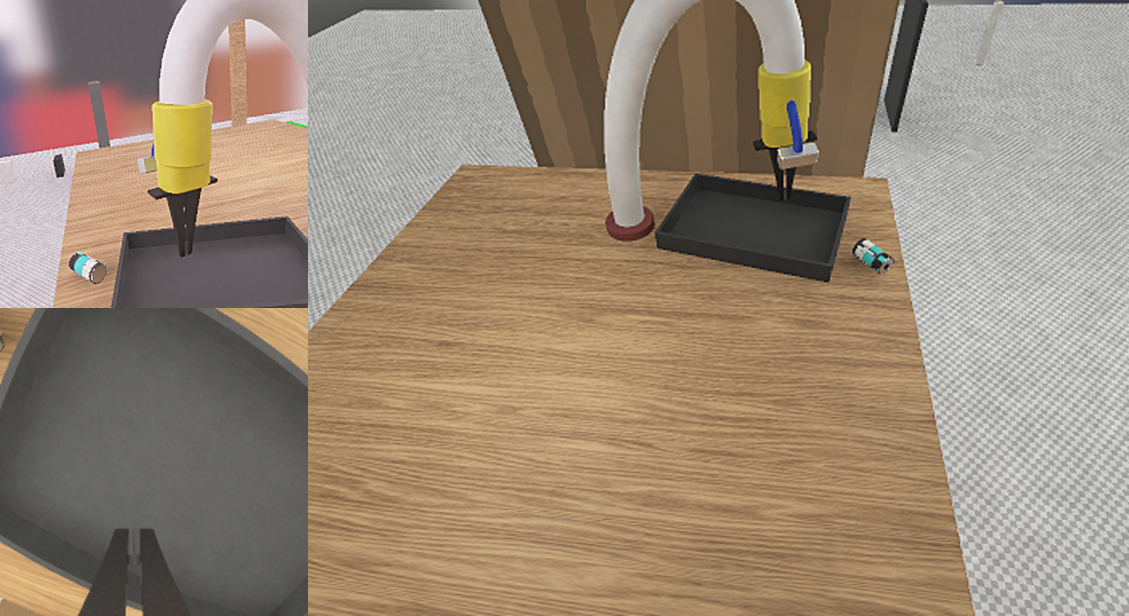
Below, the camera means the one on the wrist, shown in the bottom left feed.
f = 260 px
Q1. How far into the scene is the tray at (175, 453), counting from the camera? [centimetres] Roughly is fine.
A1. 18 centimetres

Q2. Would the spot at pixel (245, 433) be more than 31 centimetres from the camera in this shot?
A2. No

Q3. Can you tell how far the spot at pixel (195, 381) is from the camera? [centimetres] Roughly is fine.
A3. 16 centimetres

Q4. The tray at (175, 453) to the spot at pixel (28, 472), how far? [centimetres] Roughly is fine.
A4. 11 centimetres

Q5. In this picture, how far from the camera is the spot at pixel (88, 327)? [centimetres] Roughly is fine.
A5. 15 centimetres

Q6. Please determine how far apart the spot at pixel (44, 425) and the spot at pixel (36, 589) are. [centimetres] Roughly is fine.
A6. 16 centimetres

